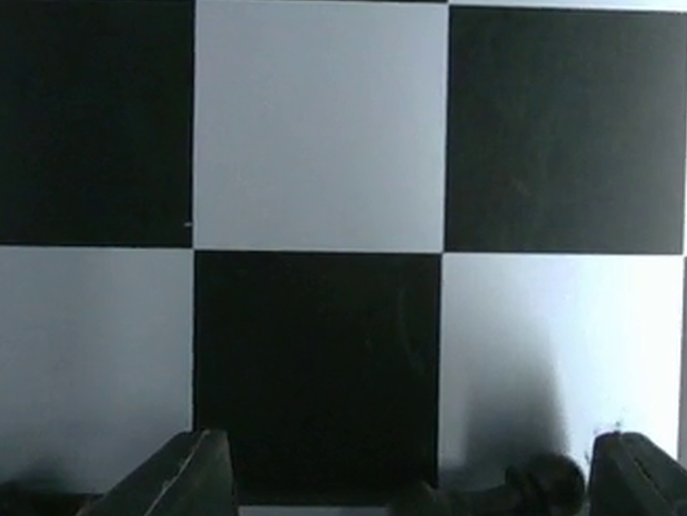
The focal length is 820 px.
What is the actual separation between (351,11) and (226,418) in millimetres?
54

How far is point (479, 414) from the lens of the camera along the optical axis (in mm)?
107

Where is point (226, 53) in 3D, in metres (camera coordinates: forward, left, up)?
(0.102, 0.015, 0.026)

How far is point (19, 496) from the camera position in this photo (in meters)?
0.107

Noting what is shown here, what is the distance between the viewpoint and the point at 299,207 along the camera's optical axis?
104mm

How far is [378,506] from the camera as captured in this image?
10.8 centimetres

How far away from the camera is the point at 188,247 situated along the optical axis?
0.105 m

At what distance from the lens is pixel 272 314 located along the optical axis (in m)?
0.106

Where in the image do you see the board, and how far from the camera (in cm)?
(312, 124), 10.3 cm

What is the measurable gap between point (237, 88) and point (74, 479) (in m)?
0.054

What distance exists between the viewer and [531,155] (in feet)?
0.336

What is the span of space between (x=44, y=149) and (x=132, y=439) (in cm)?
3.8

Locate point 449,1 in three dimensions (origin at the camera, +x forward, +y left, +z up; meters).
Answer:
(0.101, -0.013, 0.032)

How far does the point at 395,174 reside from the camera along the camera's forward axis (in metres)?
0.103
